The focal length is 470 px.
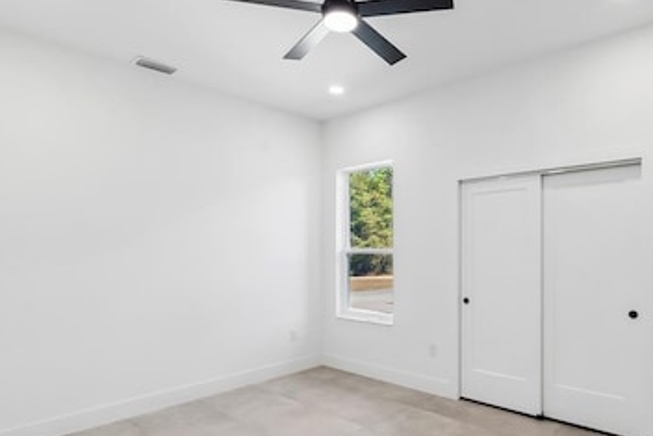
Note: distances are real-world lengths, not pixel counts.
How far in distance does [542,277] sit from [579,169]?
899mm

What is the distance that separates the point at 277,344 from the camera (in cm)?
500

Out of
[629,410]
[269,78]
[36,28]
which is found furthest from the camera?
[269,78]

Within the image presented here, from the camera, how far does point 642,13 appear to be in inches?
113

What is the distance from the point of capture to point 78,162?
385cm

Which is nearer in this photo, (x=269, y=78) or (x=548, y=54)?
(x=548, y=54)

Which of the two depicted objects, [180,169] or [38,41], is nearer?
[38,41]

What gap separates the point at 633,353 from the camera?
3.01 m

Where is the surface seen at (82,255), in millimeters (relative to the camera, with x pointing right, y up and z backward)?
(-1835, -292, -3836)

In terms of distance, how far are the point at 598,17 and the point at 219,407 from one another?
4186mm

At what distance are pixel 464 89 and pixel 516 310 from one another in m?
2.01

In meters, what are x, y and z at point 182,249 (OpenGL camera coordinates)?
(-1.25, -0.29, -4.36)

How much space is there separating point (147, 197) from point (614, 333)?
387 cm

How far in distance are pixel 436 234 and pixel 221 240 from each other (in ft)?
6.76

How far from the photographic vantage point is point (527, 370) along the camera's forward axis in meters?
3.59

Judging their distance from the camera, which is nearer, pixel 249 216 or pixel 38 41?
pixel 38 41

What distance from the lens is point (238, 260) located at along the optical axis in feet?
15.5

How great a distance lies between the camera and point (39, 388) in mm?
3590

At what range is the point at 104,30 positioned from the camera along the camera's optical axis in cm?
353

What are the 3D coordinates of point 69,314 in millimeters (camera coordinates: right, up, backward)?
(-1893, -733, -3754)

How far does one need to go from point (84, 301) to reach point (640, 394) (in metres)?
4.15

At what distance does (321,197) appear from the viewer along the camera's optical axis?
18.0ft

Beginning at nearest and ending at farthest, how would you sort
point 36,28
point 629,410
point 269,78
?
1. point 629,410
2. point 36,28
3. point 269,78
